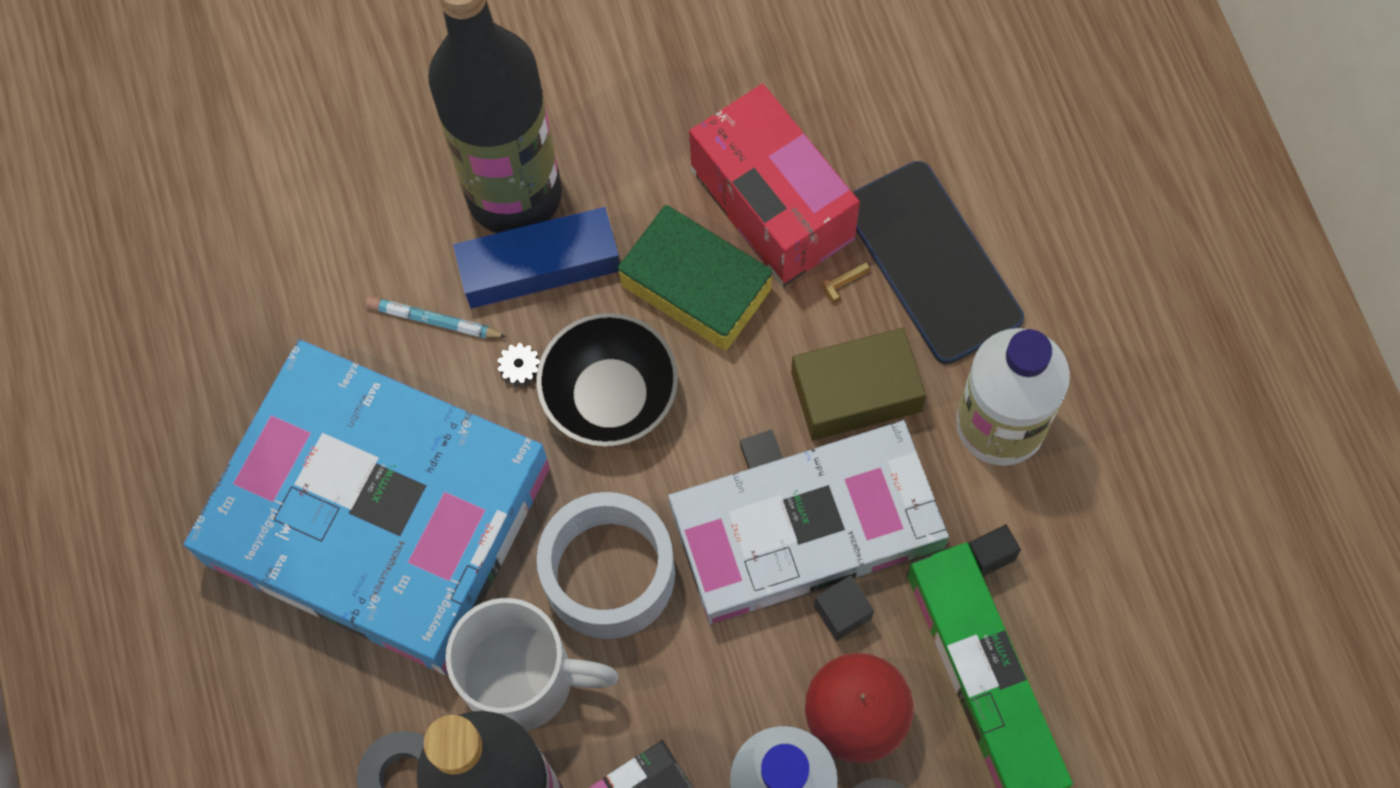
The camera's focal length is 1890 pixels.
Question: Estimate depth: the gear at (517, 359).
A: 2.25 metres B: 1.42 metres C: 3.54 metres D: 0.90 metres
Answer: B

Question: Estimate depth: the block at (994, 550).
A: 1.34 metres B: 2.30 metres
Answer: A

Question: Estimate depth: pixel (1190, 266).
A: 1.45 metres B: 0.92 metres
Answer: A

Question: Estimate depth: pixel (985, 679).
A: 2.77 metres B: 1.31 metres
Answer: B

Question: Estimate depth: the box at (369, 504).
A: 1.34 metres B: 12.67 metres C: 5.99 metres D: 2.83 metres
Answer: A

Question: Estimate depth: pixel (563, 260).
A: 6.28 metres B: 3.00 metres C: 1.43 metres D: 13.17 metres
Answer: C

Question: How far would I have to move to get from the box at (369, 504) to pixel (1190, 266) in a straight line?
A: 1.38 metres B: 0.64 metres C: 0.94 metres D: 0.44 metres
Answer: B

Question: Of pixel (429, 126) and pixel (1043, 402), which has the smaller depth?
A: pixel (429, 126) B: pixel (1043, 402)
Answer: B

